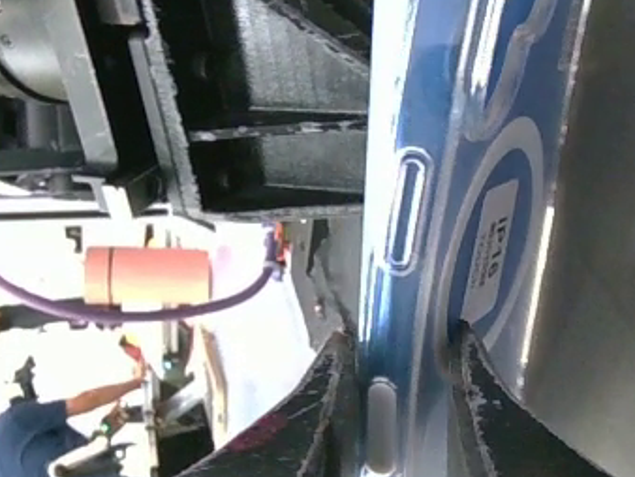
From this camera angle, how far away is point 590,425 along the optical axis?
0.538ft

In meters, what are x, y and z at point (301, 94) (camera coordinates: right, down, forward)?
(-0.003, -0.035, 0.183)

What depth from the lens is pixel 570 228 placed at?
16.8 centimetres

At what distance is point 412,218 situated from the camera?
0.371ft

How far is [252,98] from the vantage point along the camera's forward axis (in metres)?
0.19

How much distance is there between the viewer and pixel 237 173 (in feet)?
0.66

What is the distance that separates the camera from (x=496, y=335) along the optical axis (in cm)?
14.9

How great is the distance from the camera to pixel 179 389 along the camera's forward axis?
310.2 centimetres

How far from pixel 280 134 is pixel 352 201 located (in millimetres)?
24

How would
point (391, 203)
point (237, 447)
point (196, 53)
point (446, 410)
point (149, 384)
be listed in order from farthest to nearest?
point (149, 384) → point (196, 53) → point (446, 410) → point (391, 203) → point (237, 447)

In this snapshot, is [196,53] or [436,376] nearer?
[436,376]

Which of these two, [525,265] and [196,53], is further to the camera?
[196,53]

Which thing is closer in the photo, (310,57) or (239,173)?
(310,57)

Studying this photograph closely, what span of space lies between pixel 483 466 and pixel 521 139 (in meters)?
0.07

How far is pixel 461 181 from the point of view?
0.12 m

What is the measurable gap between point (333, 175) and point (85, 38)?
2.59 inches

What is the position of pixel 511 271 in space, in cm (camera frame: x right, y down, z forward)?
(3.9, 0.7, 14.5)

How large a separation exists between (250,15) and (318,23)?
0.76 inches

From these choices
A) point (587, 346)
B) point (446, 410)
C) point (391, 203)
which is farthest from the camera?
point (587, 346)

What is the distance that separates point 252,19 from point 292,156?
0.04 metres

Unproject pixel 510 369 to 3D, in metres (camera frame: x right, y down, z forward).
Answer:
(0.044, 0.030, 0.165)

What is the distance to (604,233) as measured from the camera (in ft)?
0.51

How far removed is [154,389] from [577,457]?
10.391 ft
